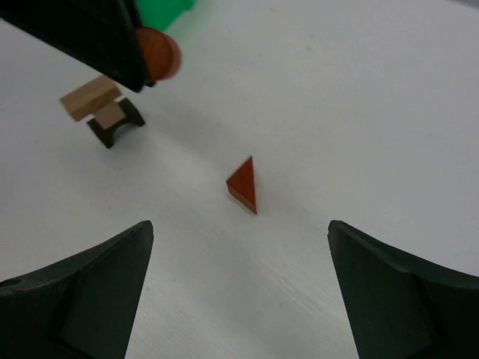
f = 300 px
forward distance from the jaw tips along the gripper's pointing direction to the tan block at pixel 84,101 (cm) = 18.6
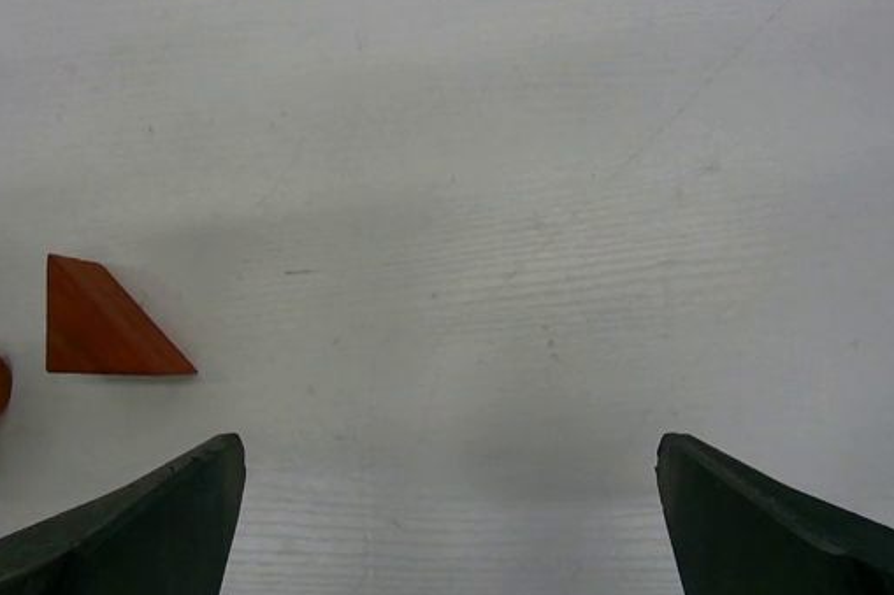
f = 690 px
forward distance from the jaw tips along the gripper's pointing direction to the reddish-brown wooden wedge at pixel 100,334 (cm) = 7.0
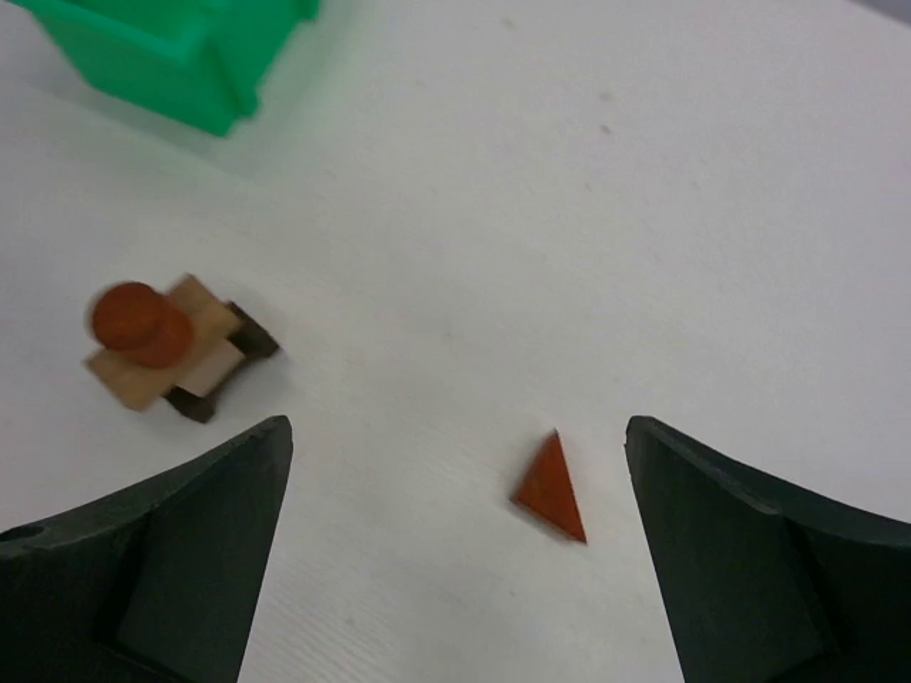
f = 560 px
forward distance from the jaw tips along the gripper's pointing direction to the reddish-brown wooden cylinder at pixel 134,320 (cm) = 7.1
